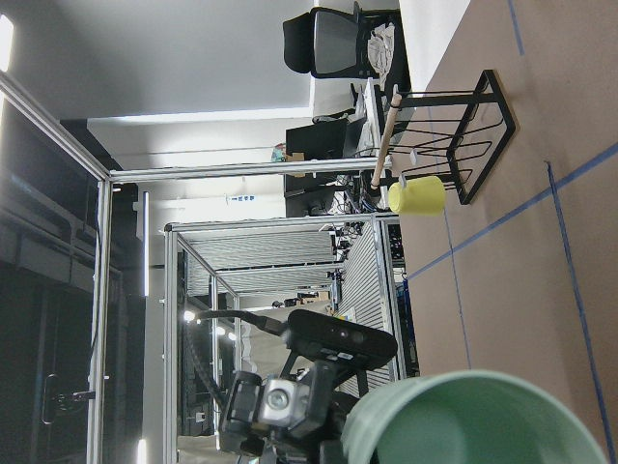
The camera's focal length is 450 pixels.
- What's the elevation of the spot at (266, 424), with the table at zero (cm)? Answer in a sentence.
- Measured up from the table, the spot at (266, 424) is at 37.1 centimetres.
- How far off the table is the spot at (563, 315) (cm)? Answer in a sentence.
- The spot at (563, 315) is 0.0 centimetres above the table.
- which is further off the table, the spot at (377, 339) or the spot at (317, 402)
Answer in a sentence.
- The one that's higher is the spot at (317, 402).
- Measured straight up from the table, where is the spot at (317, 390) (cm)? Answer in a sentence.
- The spot at (317, 390) is 34.2 centimetres above the table.
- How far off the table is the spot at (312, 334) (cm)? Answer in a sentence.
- Measured up from the table, the spot at (312, 334) is at 34.0 centimetres.
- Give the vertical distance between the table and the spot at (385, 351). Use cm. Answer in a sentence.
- Measured up from the table, the spot at (385, 351) is at 29.0 centimetres.
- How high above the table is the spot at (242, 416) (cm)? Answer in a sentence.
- Relative to the table, the height of the spot at (242, 416) is 38.6 centimetres.
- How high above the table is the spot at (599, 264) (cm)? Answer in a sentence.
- Relative to the table, the height of the spot at (599, 264) is 0.0 centimetres.
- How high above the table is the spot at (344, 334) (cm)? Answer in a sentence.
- The spot at (344, 334) is 31.8 centimetres above the table.
